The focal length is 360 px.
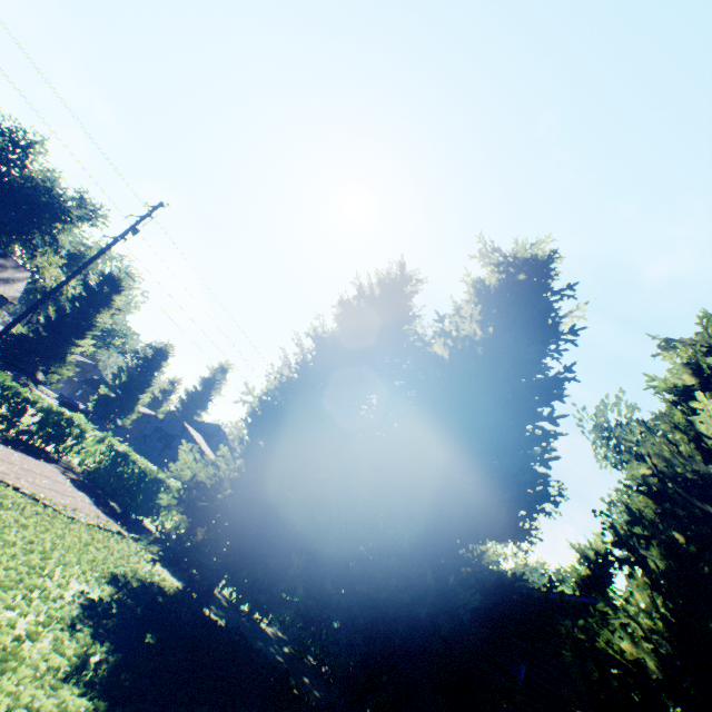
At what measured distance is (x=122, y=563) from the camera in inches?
333

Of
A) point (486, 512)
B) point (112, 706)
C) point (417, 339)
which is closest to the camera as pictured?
point (112, 706)

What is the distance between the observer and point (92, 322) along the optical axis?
37.3 metres

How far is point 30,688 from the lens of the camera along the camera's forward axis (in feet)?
12.2

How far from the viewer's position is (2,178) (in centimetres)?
4925

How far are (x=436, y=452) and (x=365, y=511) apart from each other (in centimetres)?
202

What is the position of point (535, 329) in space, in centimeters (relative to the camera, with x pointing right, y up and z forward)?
(494, 72, 980)

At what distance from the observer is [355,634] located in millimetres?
5684

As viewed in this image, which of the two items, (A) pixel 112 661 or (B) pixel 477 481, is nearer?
(A) pixel 112 661

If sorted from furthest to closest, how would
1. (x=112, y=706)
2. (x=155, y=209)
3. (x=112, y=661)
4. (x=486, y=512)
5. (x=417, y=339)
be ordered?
(x=155, y=209) → (x=417, y=339) → (x=486, y=512) → (x=112, y=661) → (x=112, y=706)

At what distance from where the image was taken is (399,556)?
26.2ft

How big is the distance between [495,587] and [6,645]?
7588mm

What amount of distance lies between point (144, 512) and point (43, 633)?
29.5 ft

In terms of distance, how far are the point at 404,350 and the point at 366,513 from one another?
5.16 m

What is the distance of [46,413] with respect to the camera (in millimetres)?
14586

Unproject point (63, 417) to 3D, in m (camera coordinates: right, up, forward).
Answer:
(-12.44, -2.63, 15.16)

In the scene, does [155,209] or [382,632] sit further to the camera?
[155,209]

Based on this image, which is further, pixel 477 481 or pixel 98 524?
pixel 98 524

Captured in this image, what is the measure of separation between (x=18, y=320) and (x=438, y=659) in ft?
60.5

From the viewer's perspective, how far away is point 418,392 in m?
10.0

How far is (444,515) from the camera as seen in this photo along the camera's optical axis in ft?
24.5

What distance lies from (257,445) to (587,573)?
50661mm

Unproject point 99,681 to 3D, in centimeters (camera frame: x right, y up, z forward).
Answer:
(-320, -406, 444)
